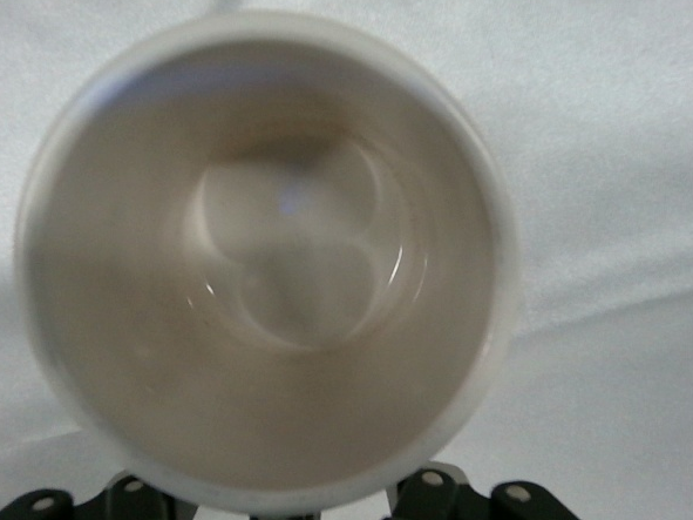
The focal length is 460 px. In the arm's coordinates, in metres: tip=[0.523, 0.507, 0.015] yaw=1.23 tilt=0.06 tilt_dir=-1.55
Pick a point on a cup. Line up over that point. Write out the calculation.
Cup: pixel (267, 257)
Where the gripper would land: (296, 433)
Error right in the picture: about -0.011 m
Error up in the picture: about 0.063 m
Picture right, in the arm's axes = (cos(yaw), sin(yaw)) = (cos(1.23), sin(1.23)) = (0.334, 0.942)
Picture up, in the arm's axes = (-sin(yaw), cos(yaw)) = (-0.942, 0.334)
Move = error right * picture right + error up * picture up = -0.011 * (0.334, 0.942) + 0.063 * (-0.942, 0.334) = (-0.063, 0.011) m
Goal = tip + move = (0.523, 0.507) + (-0.063, 0.011) = (0.460, 0.518) m
Length of the move = sqrt((-0.063)^2 + 0.011^2) = 0.064 m
Already lined up (within 0.02 m)? 0.064 >= 0.02, so no
